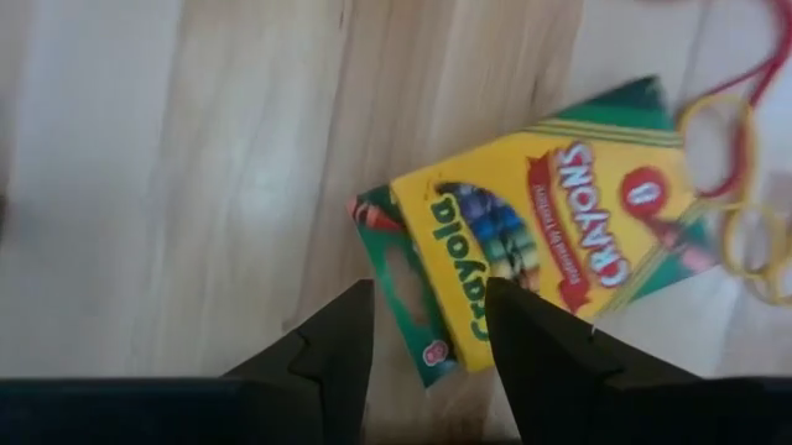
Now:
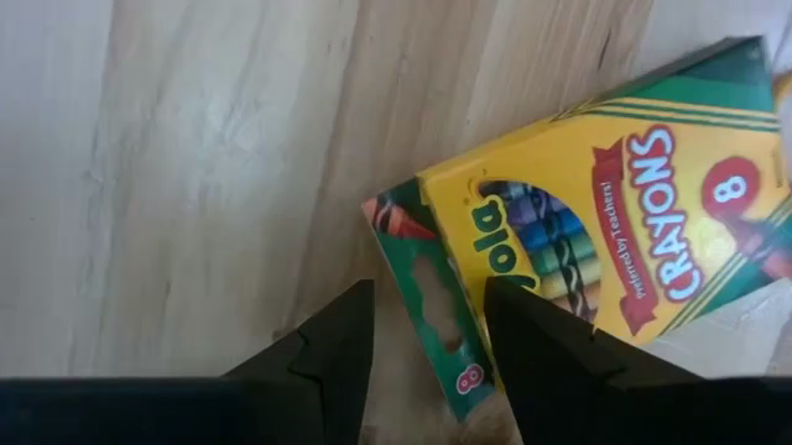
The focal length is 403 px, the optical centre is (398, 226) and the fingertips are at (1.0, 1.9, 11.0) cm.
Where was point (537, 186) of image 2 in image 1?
[483, 186]
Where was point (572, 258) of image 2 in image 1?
[515, 247]
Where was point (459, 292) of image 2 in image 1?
[424, 274]
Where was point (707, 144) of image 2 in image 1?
[620, 156]
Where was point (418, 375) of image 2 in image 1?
[395, 348]
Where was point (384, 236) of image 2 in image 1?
[363, 229]
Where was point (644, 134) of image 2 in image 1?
[567, 147]
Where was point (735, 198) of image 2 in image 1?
[649, 201]
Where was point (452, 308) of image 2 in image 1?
[420, 288]
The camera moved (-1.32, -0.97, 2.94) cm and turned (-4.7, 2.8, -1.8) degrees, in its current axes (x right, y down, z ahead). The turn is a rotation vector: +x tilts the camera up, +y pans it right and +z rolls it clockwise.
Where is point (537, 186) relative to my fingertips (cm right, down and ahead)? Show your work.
Match in image 1: (483, 186)
Lens distortion: small
Without the rotation = (483, 186) rotated by (4.7, -2.8, 1.8) degrees = (465, 155)
Disparity in x = 465 − 537 = -72 px
Pixels from centre = 465 − 398 = 67 px
Depth = (focal length × move right − pixels from centre × move ahead) / disparity = (403 × (-1.32) − 67 × 2.94) / (-72) = (-531.96 − 196.98) / (-72) = -728.94 / (-72) = 10.1 cm
Right of the camera = (x − centre x) × depth / focal length = (537 − 398) × 10.1 / 403 = 3.5 cm
Down from the camera = (y − centre y) × depth / focal length = (186 − 226) × 10.1 / 403 = -1.0 cm
From the fingertips = (right, down, depth) − fingertips = (3.5, -1.0, 10.1) − (1.0, 1.9, 11.0) = (2.5, -2.9, -0.9) cm
Between the fingers? no
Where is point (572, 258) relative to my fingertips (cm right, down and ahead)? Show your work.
Match in image 1: (515, 247)
Lens distortion: small
Without the rotation = (515, 247) rotated by (4.7, -2.8, 1.8) degrees = (494, 217)
Disparity in x = 494 − 572 = -78 px
Pixels from centre = 494 − 398 = 96 px
Depth = (focal length × move right − pixels from centre × move ahead) / disparity = (403 × (-1.32) − 96 × 2.94) / (-78) = (-531.96 − 282.24) / (-78) = -814.2 / (-78) = 10.4 cm
Right of the camera = (x − centre x) × depth / focal length = (572 − 398) × 10.4 / 403 = 4.5 cm
Down from the camera = (y − centre y) × depth / focal length = (258 − 226) × 10.4 / 403 = 0.8 cm
From the fingertips = (right, down, depth) − fingertips = (4.5, 0.8, 10.4) − (1.0, 1.9, 11.0) = (3.5, -1.1, -0.6) cm
Between the fingers? maybe
